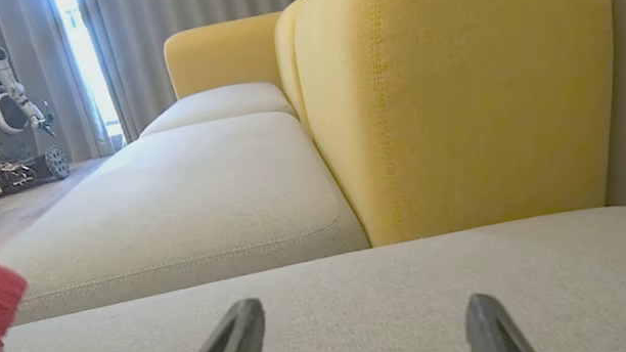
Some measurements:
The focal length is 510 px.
Camera-wise, the spot at pixel [38, 129] or the spot at pixel [54, 288], which is closer? Use a full sentence.
Answer:
In this photo, of the spot at pixel [38, 129] and the spot at pixel [54, 288], the one closer to the camera is the spot at pixel [54, 288].
So how far is the spot at pixel [237, 199] from the spot at pixel [195, 70]? Use a full sentence.
Answer:
The spot at pixel [195, 70] lies at a distance from the spot at pixel [237, 199] of about 93.0 inches.
I'm wondering how far the spot at pixel [487, 164] is from the spot at pixel [405, 269]. Use a full sentence.
Answer:
The direct distance between the spot at pixel [405, 269] and the spot at pixel [487, 164] works out to 9.8 inches.
Give me the range from the camera to the spot at pixel [487, 164]. Use a full sentence.
Answer:
The spot at pixel [487, 164] is at a depth of 23.7 inches.
quick check: the spot at pixel [237, 199] or the spot at pixel [195, 70] closer to cam? Use a full sentence.
Answer:
Looking at the spot at pixel [237, 199] and the spot at pixel [195, 70], the camera sits closer to the spot at pixel [237, 199].
